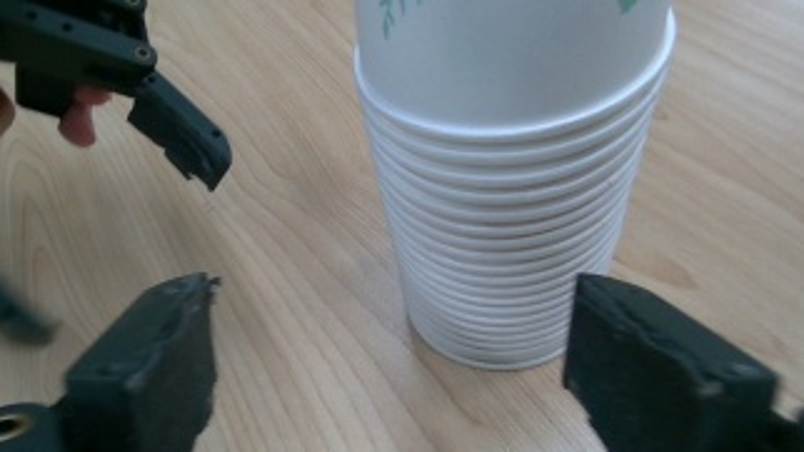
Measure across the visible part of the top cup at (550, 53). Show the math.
Actual size: about 6.5 cm
Edge pixels: (358, 53), (660, 53)
Size in pixels = 660 - 358 = 302 px
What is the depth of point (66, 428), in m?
0.065
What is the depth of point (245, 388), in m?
0.212
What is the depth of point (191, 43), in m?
0.384
